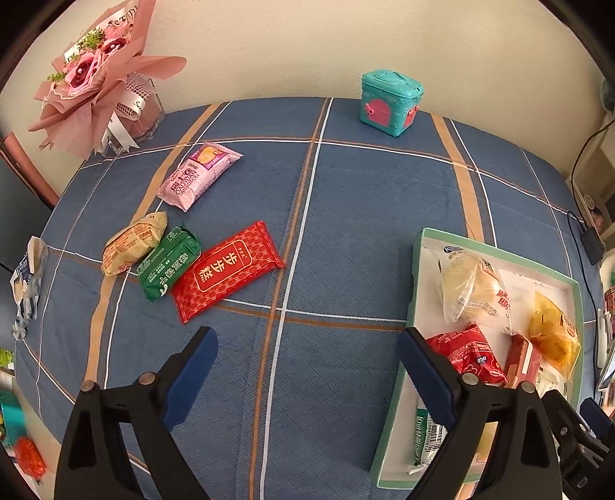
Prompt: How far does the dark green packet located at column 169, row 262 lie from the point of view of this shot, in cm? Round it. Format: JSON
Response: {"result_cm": 19}

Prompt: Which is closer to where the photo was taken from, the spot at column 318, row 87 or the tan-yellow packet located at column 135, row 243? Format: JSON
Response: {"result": "tan-yellow packet located at column 135, row 243"}

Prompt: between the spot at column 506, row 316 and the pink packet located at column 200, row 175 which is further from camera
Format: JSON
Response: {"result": "pink packet located at column 200, row 175"}

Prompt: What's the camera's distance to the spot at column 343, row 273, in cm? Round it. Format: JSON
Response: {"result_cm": 22}

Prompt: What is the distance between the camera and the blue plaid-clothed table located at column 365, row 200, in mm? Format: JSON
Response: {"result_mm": 247}

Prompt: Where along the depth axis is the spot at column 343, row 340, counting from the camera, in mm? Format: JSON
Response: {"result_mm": 191}

